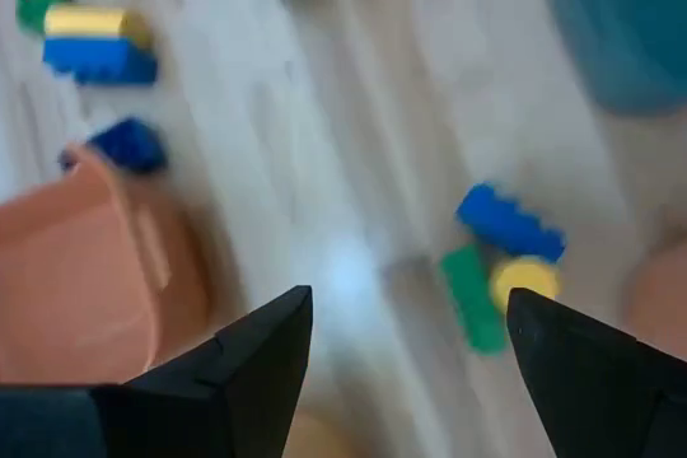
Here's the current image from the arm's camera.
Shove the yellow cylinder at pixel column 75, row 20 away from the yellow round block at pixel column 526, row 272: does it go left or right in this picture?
Left.

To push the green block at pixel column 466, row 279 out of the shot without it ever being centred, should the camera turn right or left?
Left.

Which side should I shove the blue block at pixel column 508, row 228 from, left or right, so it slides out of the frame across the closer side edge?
Left.

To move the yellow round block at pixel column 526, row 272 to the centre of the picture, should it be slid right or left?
Left.

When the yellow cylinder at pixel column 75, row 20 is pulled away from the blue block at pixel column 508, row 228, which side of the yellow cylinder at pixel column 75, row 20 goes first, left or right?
Left.

